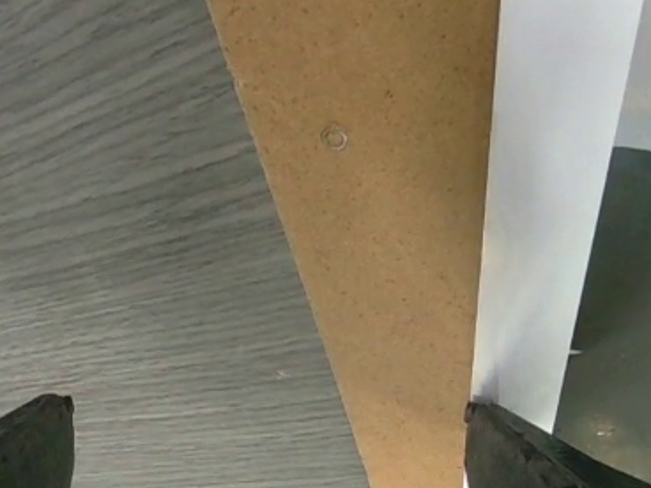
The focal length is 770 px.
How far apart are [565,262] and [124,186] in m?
0.076

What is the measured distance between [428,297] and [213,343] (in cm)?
5.2

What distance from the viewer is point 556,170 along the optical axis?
0.360 ft

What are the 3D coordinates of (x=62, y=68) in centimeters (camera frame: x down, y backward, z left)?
(-2.8, -12.5, 4.3)

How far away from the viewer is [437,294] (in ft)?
0.429

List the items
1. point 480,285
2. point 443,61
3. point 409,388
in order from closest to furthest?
point 443,61 → point 480,285 → point 409,388

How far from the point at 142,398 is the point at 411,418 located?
0.067 metres

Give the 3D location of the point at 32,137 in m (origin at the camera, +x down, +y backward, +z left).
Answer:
(-0.019, -0.136, 0.052)

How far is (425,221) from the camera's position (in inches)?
4.77

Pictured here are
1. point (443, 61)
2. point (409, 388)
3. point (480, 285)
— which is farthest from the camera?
point (409, 388)

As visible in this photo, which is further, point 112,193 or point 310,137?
point 112,193

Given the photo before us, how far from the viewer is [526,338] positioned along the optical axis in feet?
0.433

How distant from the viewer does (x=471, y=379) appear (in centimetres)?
14.2

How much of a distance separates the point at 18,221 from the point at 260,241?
0.170 ft

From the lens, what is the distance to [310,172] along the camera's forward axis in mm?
122

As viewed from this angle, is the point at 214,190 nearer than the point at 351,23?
No

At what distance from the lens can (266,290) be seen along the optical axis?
0.479ft

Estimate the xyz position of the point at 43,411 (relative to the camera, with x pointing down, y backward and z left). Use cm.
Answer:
(2.9, -12.7, 4.9)

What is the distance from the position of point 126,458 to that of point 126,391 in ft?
0.103

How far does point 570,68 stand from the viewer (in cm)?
10.0

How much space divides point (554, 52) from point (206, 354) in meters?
0.097

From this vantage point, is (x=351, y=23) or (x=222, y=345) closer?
(x=351, y=23)

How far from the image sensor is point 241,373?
0.165m
